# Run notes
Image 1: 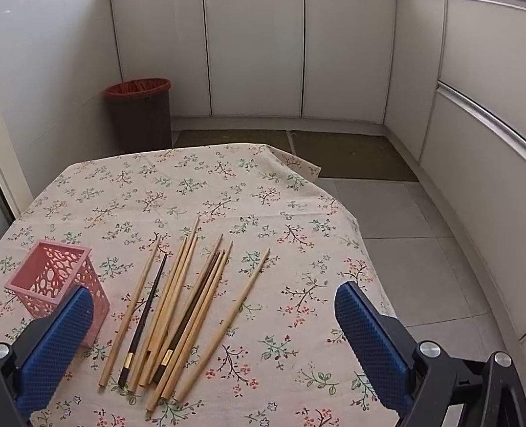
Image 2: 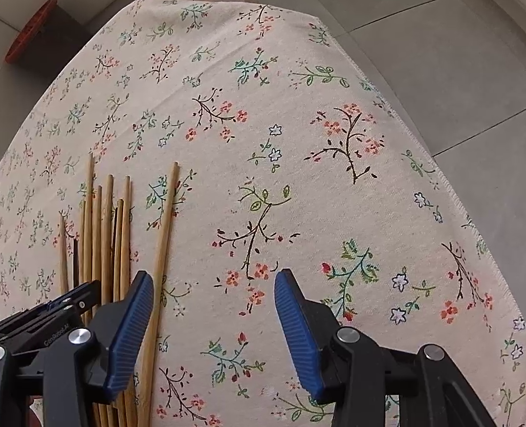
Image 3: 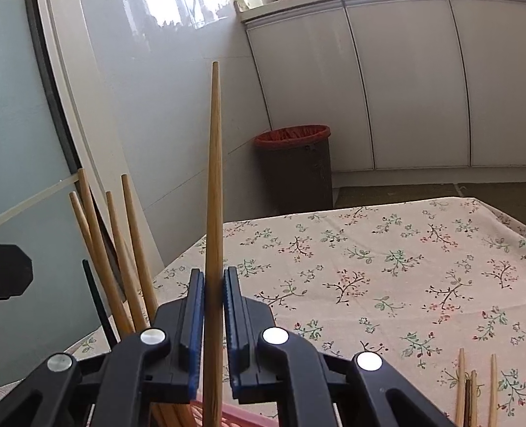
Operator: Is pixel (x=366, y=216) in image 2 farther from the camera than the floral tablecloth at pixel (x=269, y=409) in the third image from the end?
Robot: No
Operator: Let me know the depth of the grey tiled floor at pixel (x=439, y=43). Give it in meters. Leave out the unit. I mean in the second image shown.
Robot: 0.425
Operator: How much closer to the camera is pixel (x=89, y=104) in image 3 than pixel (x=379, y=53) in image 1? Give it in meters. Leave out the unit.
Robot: 0.762
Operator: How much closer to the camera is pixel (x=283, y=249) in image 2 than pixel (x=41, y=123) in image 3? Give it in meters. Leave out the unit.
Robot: 0.107
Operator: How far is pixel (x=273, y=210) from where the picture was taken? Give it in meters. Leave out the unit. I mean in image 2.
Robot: 0.190
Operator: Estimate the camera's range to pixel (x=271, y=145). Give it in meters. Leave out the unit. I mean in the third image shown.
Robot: 0.929
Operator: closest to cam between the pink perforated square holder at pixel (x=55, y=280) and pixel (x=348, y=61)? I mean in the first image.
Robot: pink perforated square holder at pixel (x=55, y=280)
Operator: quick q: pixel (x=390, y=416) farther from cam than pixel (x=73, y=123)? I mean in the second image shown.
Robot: No
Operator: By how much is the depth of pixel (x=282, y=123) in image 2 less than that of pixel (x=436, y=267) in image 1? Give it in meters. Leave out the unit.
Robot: 0.548
